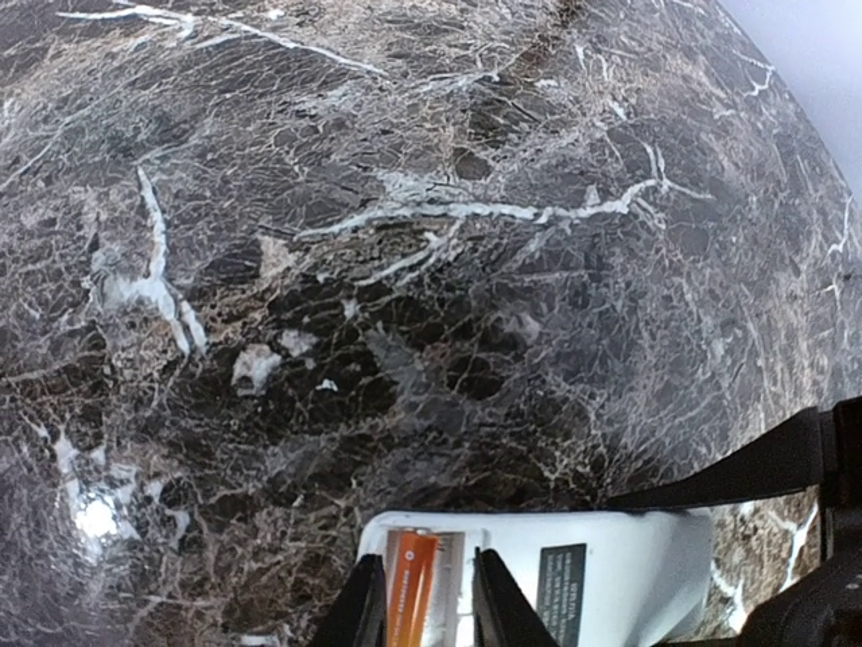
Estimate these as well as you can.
**Could you work out how far sideways the hand must move to line up with the orange battery in inches?**
0.1 in to the left

**How far ahead of the fingertips, along the gripper's axis, is the orange battery in inches?**
~0.6 in

